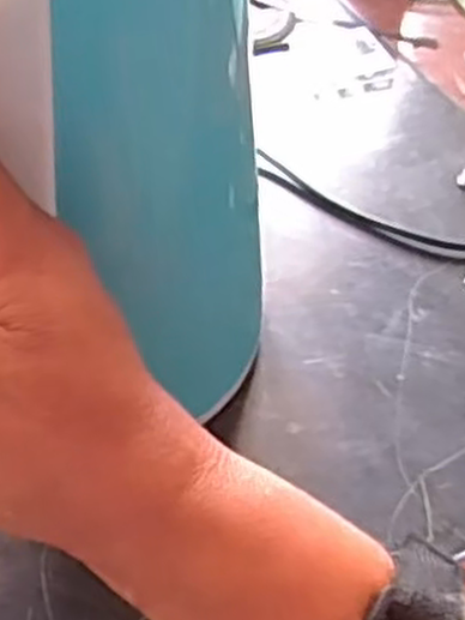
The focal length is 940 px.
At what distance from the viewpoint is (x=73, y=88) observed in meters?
0.283

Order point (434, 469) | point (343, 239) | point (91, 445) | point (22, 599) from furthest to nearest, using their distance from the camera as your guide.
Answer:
point (343, 239), point (434, 469), point (22, 599), point (91, 445)

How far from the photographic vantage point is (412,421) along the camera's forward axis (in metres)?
0.402

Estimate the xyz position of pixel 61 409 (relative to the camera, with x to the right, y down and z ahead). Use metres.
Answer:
(-0.041, 0.024, 0.223)

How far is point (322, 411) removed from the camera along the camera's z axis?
0.404 metres

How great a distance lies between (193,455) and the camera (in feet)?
0.794

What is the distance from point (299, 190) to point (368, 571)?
0.899 ft

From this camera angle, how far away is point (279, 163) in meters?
0.501

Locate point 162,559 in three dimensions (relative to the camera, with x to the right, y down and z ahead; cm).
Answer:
(-1.8, 6.3, 23.7)

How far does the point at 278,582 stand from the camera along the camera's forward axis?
23.6cm

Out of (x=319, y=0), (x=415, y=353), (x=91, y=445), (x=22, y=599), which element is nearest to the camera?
(x=91, y=445)

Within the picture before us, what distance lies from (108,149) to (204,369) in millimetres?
113

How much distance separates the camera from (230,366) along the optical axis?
0.394 m

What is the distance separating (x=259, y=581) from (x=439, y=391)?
0.652 feet

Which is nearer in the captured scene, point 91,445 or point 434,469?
point 91,445

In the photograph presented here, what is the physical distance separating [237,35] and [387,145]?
0.223m

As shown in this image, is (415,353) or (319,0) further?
(319,0)

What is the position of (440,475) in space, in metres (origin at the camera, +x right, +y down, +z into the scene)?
(0.083, 0.066, 0.385)

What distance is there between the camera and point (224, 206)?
357 millimetres

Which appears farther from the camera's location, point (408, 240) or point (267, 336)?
point (408, 240)

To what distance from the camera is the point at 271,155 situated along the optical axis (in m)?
0.506

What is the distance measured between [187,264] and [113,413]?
13.5 centimetres

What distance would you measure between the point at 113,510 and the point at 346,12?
0.455 m
